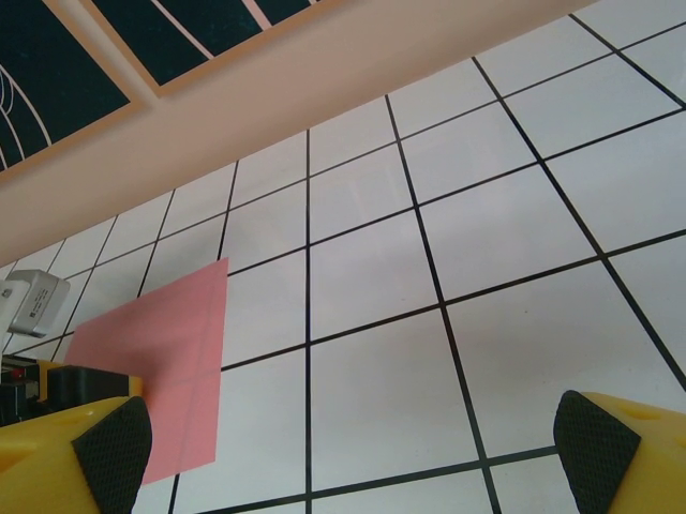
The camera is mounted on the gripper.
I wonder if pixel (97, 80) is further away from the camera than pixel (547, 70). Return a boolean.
true
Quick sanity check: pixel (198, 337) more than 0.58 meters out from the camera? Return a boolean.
false
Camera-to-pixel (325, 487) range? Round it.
around 0.24 meters
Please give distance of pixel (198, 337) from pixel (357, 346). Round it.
around 0.15 meters
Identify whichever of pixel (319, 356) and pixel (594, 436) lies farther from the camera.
pixel (319, 356)
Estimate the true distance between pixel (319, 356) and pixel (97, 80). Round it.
around 0.42 meters
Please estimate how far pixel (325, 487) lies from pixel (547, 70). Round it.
around 0.39 meters
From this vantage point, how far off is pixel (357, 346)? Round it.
around 0.29 meters
